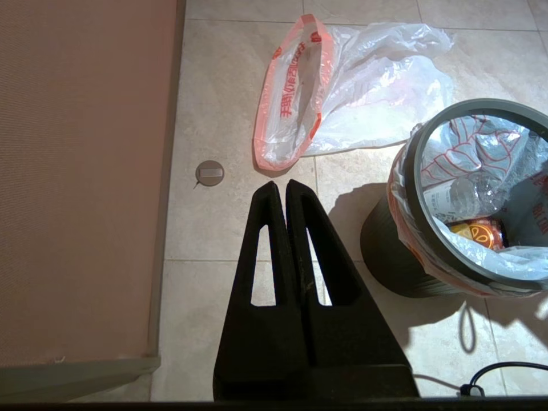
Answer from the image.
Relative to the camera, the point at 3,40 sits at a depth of 25.6 cm.
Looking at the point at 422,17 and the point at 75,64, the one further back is the point at 422,17.
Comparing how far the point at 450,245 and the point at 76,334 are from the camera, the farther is the point at 450,245.
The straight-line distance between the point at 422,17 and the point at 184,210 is 82.6 cm.
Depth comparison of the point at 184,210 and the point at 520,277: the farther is the point at 184,210.
